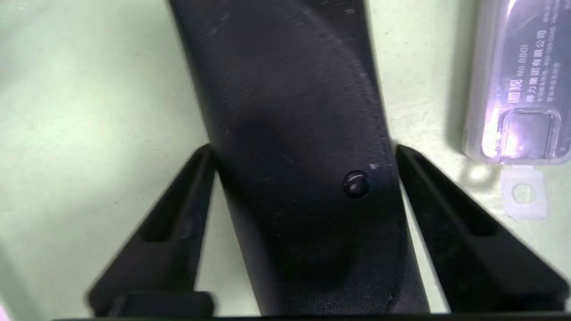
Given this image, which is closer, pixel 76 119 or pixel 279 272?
pixel 279 272

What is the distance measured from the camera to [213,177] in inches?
4.33

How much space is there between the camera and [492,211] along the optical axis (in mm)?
130

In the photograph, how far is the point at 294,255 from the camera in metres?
0.100

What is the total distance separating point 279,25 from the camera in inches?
3.72

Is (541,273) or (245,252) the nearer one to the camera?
(541,273)

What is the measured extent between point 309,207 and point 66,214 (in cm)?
14.3

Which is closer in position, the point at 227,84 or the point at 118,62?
the point at 227,84

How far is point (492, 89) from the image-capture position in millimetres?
109

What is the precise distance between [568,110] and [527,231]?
5.6 cm

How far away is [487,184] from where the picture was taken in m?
0.128

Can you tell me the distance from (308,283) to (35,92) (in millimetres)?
165

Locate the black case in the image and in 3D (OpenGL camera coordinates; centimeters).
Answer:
[294, 112], at (0.3, 1.7, -9.5)

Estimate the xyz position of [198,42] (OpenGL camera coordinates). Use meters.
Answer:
(-0.028, 0.040, -0.094)

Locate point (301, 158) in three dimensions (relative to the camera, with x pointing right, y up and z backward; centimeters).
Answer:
(0.5, 0.1, -9.5)

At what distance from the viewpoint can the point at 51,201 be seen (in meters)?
0.157

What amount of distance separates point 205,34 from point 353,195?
0.072 meters

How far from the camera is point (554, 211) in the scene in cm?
12.7
